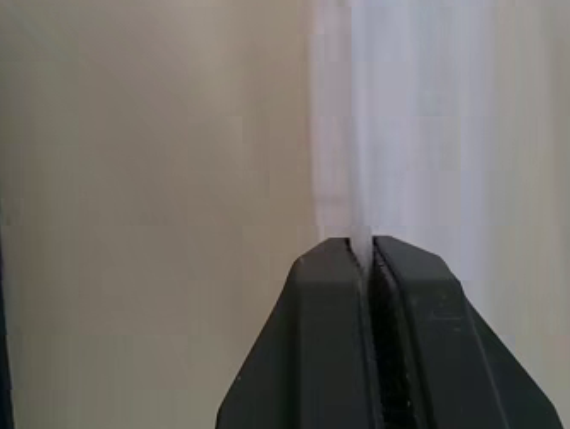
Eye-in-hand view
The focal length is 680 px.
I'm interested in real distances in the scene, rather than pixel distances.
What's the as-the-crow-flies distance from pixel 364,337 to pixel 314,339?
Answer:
0.5cm
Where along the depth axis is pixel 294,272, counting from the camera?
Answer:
8.0cm
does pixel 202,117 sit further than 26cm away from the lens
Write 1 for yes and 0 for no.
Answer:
0
